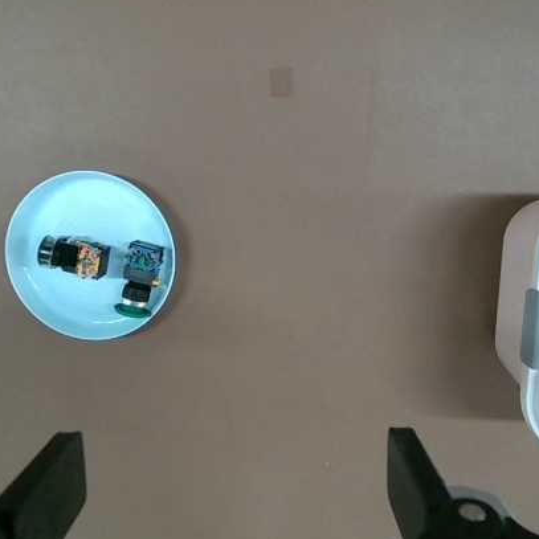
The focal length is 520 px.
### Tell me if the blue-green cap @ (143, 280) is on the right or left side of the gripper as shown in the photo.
left

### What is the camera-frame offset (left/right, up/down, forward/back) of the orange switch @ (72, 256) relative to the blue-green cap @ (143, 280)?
7.5 cm to the left, 2.5 cm up, 0.2 cm back

